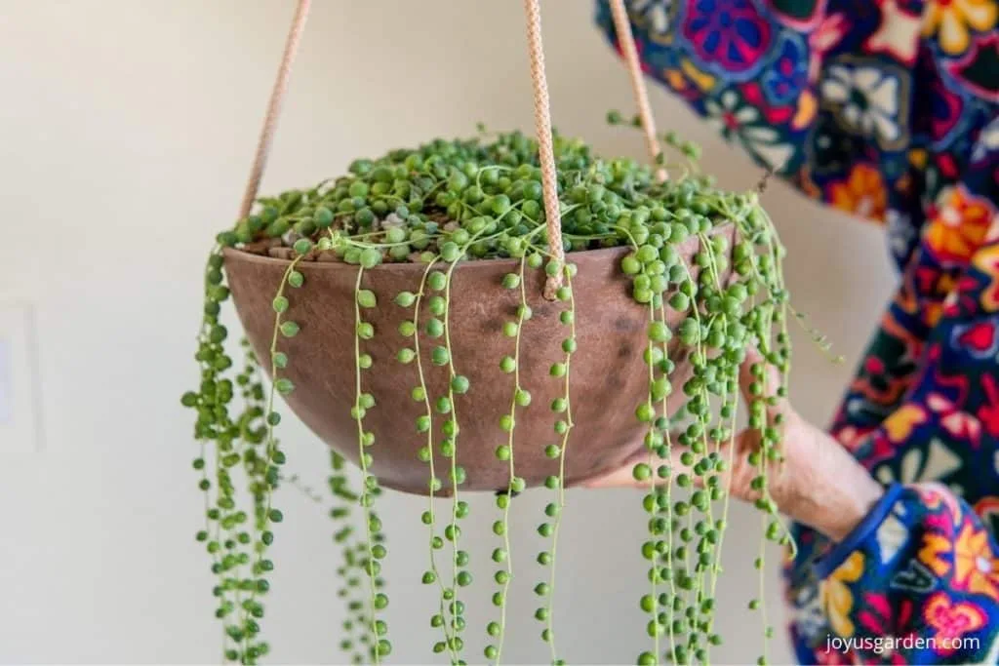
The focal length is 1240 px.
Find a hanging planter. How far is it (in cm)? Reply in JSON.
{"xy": [471, 361], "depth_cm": 66.4}
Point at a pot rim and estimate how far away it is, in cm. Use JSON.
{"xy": [421, 267], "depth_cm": 65.0}
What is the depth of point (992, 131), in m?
0.914
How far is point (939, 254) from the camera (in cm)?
94.3
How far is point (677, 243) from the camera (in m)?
0.676
